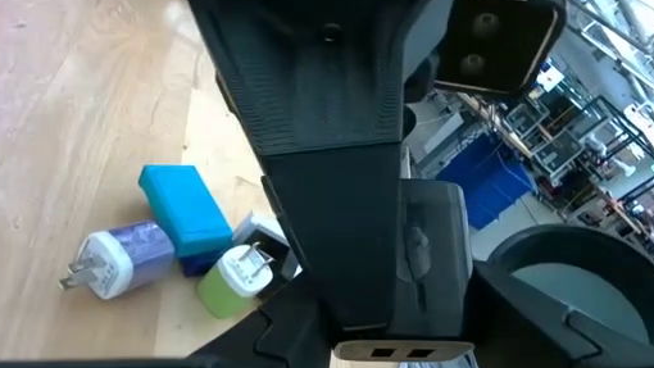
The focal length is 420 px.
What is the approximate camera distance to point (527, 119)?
5.194 metres

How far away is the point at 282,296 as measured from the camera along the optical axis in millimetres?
80

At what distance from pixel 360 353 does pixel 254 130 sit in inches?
2.06

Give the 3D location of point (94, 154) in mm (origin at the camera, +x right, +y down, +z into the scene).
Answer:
(-149, -19, 278)

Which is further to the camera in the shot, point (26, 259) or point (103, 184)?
point (103, 184)

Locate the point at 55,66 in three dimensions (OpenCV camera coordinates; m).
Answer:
(-0.191, -0.083, 0.309)

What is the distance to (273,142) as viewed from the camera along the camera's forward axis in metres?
0.080

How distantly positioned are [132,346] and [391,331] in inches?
7.02

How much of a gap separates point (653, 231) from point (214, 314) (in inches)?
206.32

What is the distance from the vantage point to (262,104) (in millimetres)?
81

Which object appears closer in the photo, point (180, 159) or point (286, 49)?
point (286, 49)

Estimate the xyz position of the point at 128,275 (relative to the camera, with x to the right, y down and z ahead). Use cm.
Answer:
(-9.7, 4.5, 20.8)

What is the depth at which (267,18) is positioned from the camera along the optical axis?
0.280ft

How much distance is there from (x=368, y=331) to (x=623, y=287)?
254 millimetres

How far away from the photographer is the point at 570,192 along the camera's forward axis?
4855 millimetres

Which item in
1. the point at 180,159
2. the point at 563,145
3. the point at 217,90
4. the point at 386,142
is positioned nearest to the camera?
the point at 386,142

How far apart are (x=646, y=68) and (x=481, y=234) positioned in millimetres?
2889

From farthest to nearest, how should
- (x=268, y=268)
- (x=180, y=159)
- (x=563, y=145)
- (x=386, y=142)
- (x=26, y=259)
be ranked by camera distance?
(x=563, y=145), (x=180, y=159), (x=268, y=268), (x=26, y=259), (x=386, y=142)

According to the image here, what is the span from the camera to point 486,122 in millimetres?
2626

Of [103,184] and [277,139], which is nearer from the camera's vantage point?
[277,139]

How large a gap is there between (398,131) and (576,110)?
18.453 feet

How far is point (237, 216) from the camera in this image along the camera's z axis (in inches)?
12.80

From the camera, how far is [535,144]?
5111 millimetres
